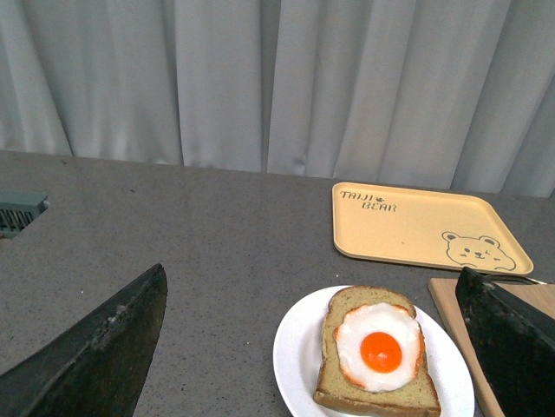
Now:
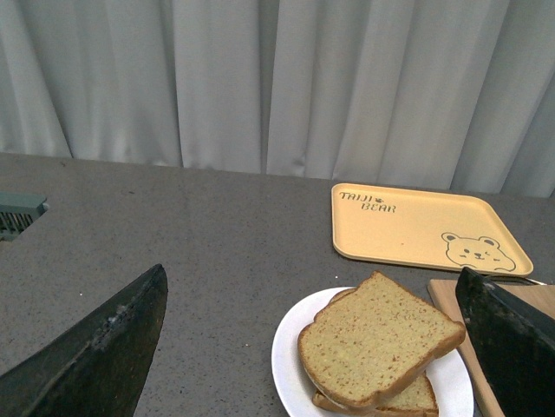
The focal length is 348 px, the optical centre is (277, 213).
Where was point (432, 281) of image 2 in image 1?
[432, 280]
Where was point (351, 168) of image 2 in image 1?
[352, 168]
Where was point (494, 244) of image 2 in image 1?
[494, 243]
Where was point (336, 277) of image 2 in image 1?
[337, 276]
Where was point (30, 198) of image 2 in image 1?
[31, 196]
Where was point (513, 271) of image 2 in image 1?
[514, 270]
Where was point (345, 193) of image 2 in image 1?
[346, 192]
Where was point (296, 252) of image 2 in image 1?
[296, 250]
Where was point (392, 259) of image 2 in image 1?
[393, 258]
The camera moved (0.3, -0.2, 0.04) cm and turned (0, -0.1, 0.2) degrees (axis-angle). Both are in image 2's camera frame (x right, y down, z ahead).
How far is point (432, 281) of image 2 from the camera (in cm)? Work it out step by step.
In image 1: (432, 280)
Lens distortion: small
With the camera's turn undone = (432, 280) rotated by (0, 0.1, -0.2) degrees = (433, 280)
Disparity in x = 433 - 432 = 1 px, too small to triangulate
Depth ~ 48.5 cm
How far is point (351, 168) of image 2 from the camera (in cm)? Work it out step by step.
In image 1: (352, 168)
Lens distortion: small
With the camera's turn undone = (352, 168) rotated by (0, 0.1, -0.2) degrees = (352, 168)
Disparity in x = 352 - 351 = 1 px, too small to triangulate
Depth ~ 73.4 cm
